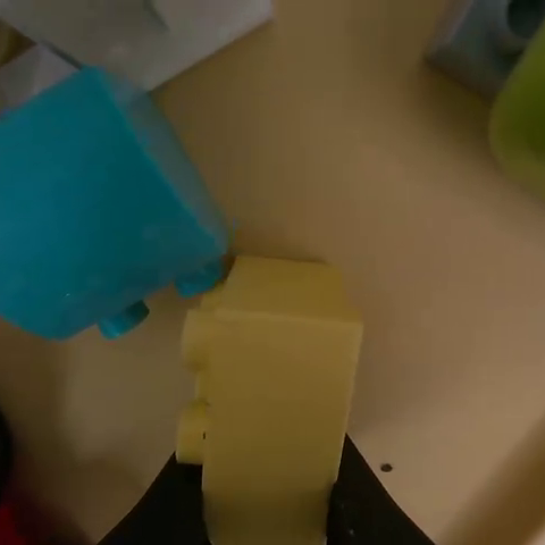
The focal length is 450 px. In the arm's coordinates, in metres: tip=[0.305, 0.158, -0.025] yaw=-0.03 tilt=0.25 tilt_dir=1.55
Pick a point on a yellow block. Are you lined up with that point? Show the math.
Yellow block: at (278, 397)
Spot straight below the gripper: (262, 437)
Offset right in the picture ~ 0.002 m
Offset up in the picture ~ 0.025 m
Picture right, in the arm's axes = (cos(yaw), sin(yaw)) = (cos(-0.03), sin(-0.03)) = (1.000, -0.030)
Picture up, in the arm's axes = (-sin(yaw), cos(yaw)) = (0.030, 1.000)
Move = offset right * picture right + offset up * picture up = 0.002 * (1.000, -0.030) + 0.025 * (0.030, 1.000) = (0.003, 0.025) m
Target = tip + move = (0.305, 0.158) + (0.003, 0.025) = (0.308, 0.183) m
Length of the move = sqrt(0.003**2 + 0.025**2) = 0.025 m
Lined up (within 0.02 m)? 0.025 >= 0.02, so no
